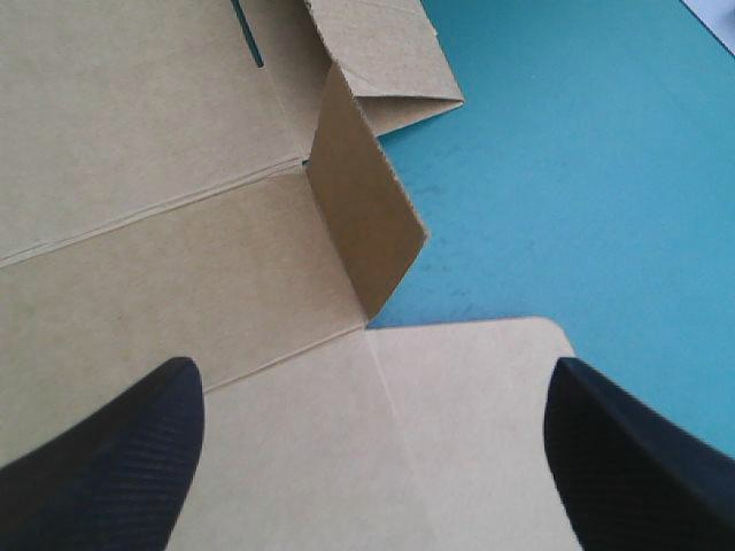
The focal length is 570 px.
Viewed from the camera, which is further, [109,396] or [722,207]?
[722,207]

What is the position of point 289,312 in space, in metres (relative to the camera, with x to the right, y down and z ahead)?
(-0.040, 0.034, 0.298)

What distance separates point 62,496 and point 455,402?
250mm

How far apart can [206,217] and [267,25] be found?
0.12m

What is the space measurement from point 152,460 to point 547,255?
0.27m

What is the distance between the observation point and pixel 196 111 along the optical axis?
1.029ft

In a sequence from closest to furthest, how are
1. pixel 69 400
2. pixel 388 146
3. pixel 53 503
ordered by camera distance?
pixel 53 503, pixel 69 400, pixel 388 146

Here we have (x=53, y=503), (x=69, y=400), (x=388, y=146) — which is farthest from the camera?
(x=388, y=146)

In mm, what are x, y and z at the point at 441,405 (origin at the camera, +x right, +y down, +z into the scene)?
(39, 83, 299)

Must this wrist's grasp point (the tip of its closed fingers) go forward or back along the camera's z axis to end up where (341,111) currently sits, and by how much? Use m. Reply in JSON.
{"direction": "forward", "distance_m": 0.121}

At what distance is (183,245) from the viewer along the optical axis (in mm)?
297

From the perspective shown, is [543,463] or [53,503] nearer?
[53,503]

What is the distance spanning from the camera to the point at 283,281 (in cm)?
30.0

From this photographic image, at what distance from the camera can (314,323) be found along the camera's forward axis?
29.8 cm

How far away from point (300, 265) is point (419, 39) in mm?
147

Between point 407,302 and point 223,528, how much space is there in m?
0.14

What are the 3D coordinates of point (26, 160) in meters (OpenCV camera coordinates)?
(-0.175, -0.046, 0.295)

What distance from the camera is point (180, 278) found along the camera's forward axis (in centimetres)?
29.4

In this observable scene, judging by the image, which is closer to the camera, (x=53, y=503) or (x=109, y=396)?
(x=53, y=503)

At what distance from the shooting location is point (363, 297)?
301 mm

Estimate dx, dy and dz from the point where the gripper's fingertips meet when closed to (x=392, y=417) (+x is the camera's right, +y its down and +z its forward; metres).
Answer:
(0.012, 0.055, 0.172)

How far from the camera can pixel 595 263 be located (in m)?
0.33

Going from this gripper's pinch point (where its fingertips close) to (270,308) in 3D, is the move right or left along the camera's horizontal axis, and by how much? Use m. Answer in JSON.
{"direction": "left", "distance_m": 0.052}

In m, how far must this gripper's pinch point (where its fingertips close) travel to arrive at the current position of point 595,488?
0.05

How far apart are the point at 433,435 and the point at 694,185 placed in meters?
0.22

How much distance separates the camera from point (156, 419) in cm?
9.8

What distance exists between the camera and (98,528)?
79 millimetres
